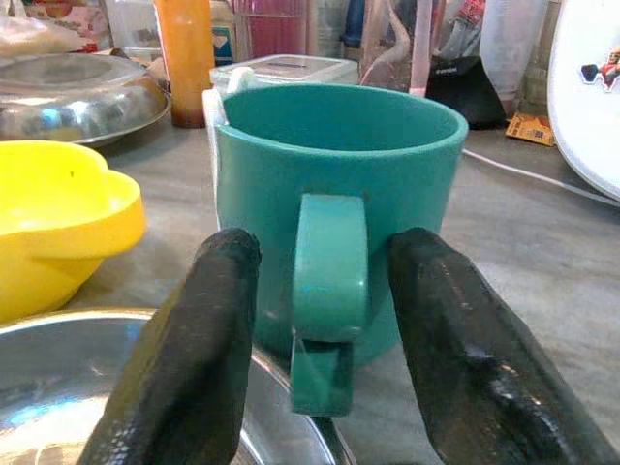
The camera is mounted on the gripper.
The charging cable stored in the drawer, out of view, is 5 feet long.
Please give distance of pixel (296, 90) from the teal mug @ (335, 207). 9.2 cm
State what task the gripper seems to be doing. Grasping a mug by its handle
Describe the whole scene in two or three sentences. A gripper with two dark, shiny fingers is positioned on either side of the handle of a teal mug on a grey surface. A yellow container and shiny metal dishes sit to the left. Behind the mug are an orange cylindrical object, a clear container with a pale lid and various other household items.
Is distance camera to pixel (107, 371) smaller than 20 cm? yes
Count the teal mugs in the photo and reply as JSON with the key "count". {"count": 1}
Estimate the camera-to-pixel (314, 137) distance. 17.2 cm
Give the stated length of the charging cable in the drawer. 5 feet
